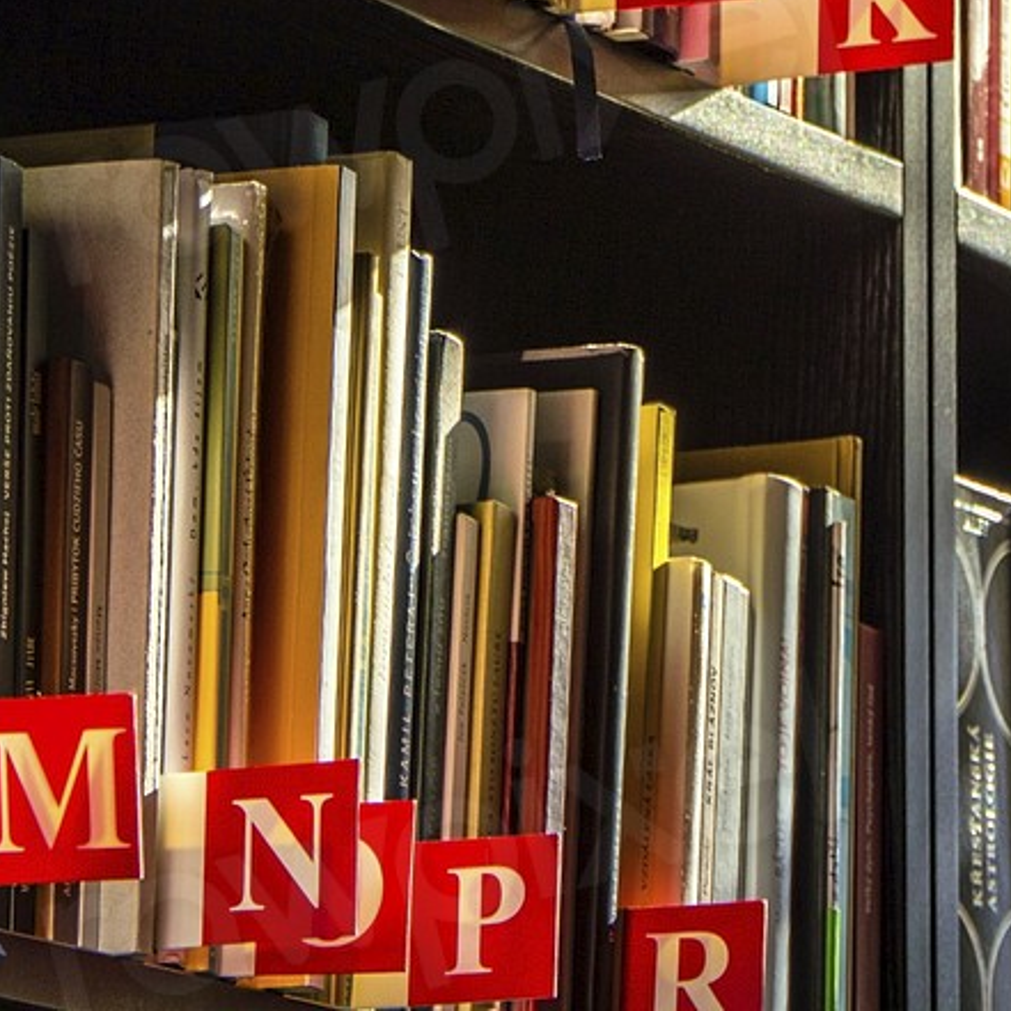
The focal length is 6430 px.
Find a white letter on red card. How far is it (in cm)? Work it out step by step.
Pixel: (56, 789)
Edge pixels: (46, 695), (67, 879)
Size in the image = √((67 - 46)² + (879 - 695)²) = 185 px
Physical size ≈ 5.0 cm
Depth = focal length × physical size / size in the image = 6430 × 5.0 / 185 = 173.8 cm
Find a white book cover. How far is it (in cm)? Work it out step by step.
Pixel: (140, 370)
Edge pixels: (106, 161), (136, 941)
Size in the image = √((136 - 106)² + (941 - 161)²) = 781 px
Physical size ≈ 22.6 cm
Depth = focal length × physical size / size in the image = 6430 × 22.6 / 781 = 186.1 cm
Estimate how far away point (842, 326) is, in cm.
219.1
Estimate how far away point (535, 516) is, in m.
2.009
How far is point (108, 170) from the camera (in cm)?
186.4
